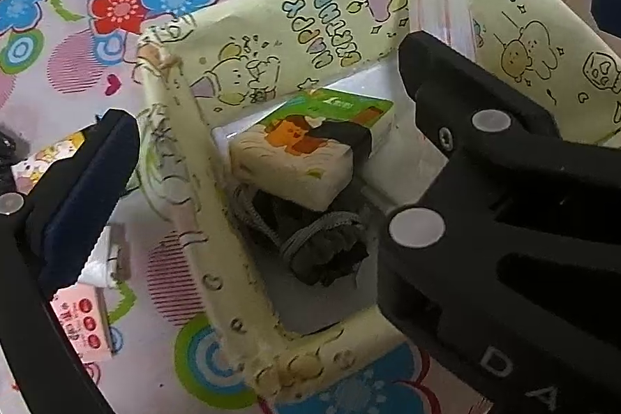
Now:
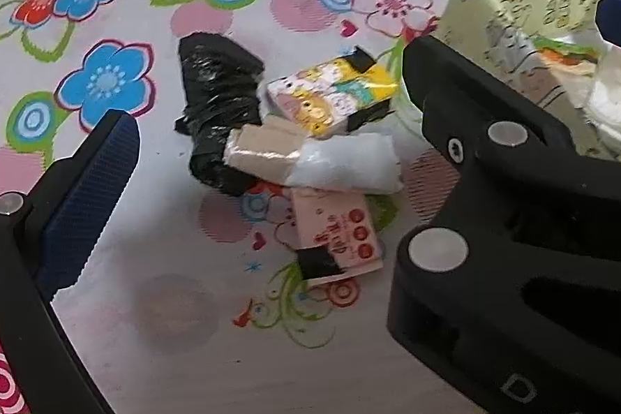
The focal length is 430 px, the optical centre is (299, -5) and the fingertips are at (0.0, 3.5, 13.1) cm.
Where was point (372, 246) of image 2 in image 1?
[99, 338]
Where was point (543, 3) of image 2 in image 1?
[297, 49]
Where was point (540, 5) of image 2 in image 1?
[293, 52]
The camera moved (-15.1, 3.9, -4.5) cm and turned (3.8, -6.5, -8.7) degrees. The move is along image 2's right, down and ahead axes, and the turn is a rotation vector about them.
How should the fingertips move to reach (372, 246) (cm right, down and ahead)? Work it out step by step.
Match in image 1: (99, 338)
Lens distortion: too large to triangulate
Depth: about 19.6 cm
Right of the camera: about 3.8 cm
Down from the camera: about 13.2 cm
Offset = (right, down, depth) - fingertips = (3.8, 13.2, 19.6) - (0.0, 3.5, 13.1) = (3.8, 9.7, 6.5) cm
Between the fingers? no
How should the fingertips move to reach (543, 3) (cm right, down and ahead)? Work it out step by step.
Match in image 1: (297, 49)
Lens distortion: too large to triangulate
Depth: about 26.5 cm
Right of the camera: about 17.0 cm
Down from the camera: about 0.5 cm
Offset = (right, down, depth) - fingertips = (17.0, 0.5, 26.5) - (0.0, 3.5, 13.1) = (17.0, -3.0, 13.4) cm
Between the fingers? no
